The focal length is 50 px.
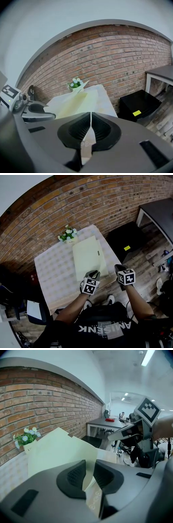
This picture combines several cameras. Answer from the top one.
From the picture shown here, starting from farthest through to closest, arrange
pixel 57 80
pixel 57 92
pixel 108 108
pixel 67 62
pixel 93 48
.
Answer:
pixel 57 92 → pixel 57 80 → pixel 67 62 → pixel 93 48 → pixel 108 108

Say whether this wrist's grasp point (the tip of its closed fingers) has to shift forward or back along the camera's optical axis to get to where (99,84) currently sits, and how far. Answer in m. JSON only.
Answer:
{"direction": "forward", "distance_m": 0.507}

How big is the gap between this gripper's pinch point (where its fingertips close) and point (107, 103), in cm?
21.7

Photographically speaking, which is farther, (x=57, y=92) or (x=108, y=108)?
(x=57, y=92)

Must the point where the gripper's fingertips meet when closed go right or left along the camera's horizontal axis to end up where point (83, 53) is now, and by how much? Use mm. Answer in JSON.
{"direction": "left", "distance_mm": 41}

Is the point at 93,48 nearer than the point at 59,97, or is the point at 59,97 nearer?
the point at 93,48

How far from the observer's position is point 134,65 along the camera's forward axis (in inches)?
18.30

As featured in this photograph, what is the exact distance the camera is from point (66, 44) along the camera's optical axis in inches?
19.29

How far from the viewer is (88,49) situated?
0.494 m

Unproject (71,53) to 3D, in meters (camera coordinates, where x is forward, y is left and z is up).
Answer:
(0.529, 0.185, 0.375)

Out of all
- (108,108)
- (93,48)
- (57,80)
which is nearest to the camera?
(108,108)

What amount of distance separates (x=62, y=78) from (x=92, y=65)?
0.411 meters

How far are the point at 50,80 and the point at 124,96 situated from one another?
1091 millimetres

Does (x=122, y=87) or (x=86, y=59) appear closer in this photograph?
(x=86, y=59)

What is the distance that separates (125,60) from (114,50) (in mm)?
181

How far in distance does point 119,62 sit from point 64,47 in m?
0.677

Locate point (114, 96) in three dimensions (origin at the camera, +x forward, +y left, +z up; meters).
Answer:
(0.647, -0.386, -0.147)

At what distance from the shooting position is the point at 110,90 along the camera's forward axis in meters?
0.626

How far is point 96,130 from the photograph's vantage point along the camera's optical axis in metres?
0.081

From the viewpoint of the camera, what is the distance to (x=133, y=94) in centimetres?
55.1

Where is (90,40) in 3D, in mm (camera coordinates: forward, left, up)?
(454, -26, 508)

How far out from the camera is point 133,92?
585 mm

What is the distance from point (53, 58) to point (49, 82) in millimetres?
329

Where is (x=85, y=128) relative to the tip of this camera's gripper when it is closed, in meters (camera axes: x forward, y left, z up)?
(-0.022, 0.009, -0.028)

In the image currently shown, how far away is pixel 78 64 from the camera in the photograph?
1.842 ft

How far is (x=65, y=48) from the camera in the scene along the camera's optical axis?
512 mm

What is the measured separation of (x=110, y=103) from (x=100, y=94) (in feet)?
0.453
